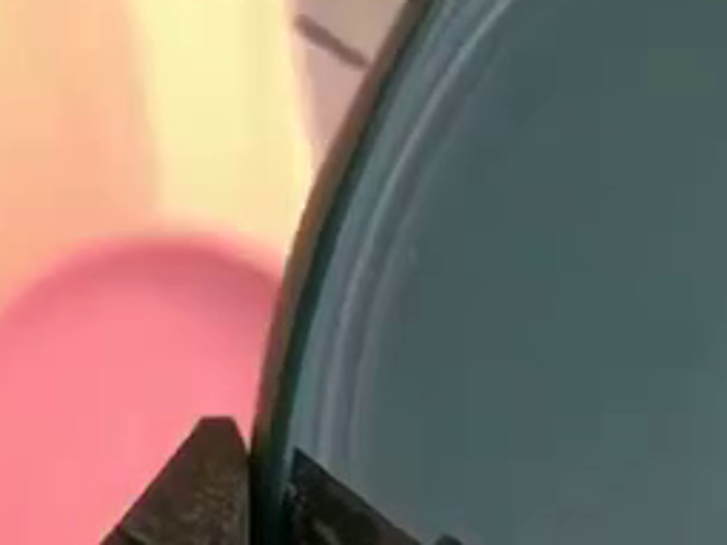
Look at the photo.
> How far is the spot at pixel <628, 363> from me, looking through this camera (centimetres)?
15.1 centimetres.
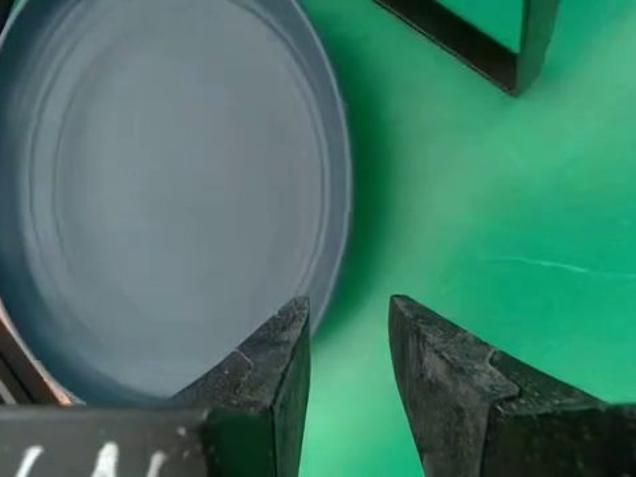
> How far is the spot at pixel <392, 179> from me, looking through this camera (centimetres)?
15.9 centimetres.
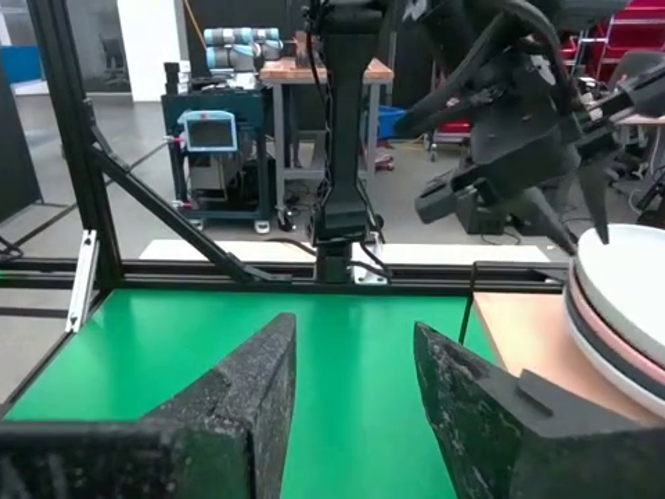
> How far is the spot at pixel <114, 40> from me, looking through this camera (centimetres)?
435.8 centimetres.
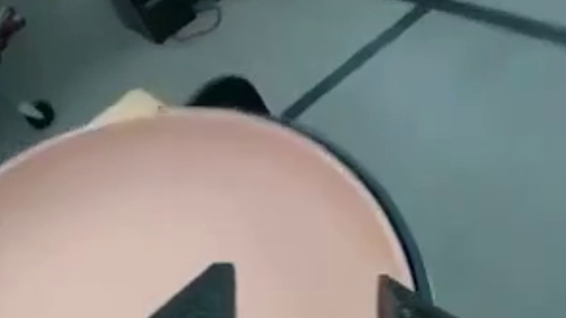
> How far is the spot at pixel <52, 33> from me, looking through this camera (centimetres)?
316.4 centimetres.
